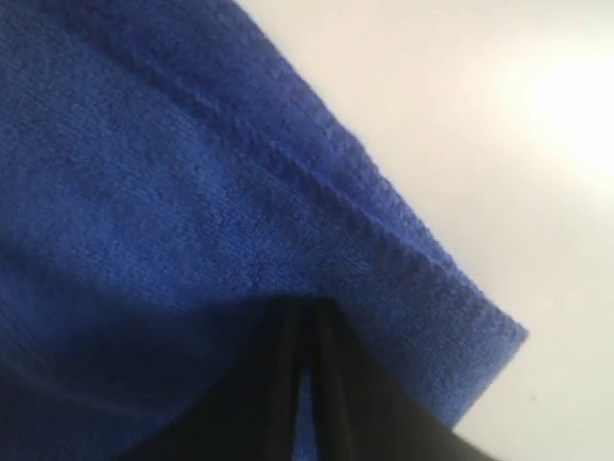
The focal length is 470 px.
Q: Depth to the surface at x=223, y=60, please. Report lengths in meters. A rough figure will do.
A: The surface at x=223, y=60 lies at roughly 0.10m from the camera.
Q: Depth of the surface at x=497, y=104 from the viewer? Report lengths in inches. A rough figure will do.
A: The surface at x=497, y=104 sits 5in from the camera.
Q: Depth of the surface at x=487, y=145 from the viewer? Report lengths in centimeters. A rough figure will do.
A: The camera is separated from the surface at x=487, y=145 by 12cm.
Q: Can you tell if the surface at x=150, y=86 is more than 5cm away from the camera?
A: yes
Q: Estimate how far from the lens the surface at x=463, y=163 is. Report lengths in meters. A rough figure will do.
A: The surface at x=463, y=163 appears at a camera distance of 0.12m.
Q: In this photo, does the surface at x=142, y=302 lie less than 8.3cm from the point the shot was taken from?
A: no
